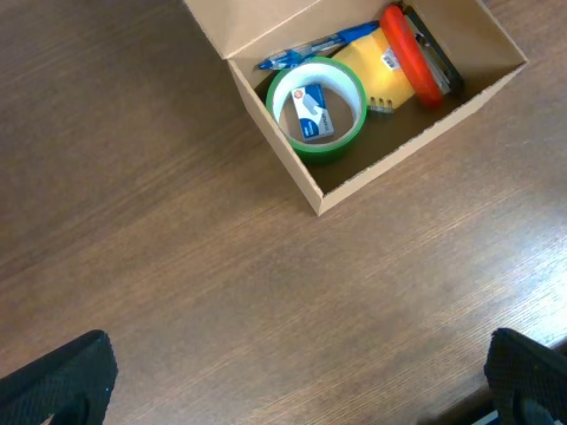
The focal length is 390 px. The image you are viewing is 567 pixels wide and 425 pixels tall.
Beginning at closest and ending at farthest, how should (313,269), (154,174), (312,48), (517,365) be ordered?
(517,365), (312,48), (313,269), (154,174)

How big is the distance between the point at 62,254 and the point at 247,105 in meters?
0.237

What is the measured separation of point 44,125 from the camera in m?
0.413

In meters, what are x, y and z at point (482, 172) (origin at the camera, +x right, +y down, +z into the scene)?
(0.198, -0.039, 0.370)

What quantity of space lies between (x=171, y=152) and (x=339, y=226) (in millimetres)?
186

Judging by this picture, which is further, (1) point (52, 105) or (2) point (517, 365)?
(1) point (52, 105)

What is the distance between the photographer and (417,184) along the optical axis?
37.4 centimetres

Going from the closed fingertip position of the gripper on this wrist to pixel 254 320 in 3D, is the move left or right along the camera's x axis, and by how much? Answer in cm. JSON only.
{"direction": "left", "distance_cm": 3.2}

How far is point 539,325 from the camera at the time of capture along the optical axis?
1.144 ft

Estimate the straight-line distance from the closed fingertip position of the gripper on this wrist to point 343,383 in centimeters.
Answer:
29.6

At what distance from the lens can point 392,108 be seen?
0.369 m

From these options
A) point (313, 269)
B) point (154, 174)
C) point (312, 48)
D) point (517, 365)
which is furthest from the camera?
point (154, 174)

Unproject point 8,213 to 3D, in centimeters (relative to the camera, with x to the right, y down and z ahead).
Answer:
(-27.9, 0.1, 40.4)

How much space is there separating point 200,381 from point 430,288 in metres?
0.237

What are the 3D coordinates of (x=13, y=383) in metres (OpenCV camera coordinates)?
(-0.047, 0.030, 0.069)

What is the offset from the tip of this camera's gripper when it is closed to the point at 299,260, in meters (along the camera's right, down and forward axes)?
(0.011, 0.013, 0.279)

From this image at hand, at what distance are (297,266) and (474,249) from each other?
17.3 cm

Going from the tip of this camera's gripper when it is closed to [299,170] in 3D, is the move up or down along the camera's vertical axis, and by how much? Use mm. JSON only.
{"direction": "up", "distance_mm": 66}

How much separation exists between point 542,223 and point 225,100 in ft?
1.120

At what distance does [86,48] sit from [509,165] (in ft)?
1.501

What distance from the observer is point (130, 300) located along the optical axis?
38.3cm

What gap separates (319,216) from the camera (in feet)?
1.239

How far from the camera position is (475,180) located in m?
0.370

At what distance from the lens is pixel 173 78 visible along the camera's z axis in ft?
1.340

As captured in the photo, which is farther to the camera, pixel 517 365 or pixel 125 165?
pixel 125 165

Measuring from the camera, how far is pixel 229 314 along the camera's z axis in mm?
373
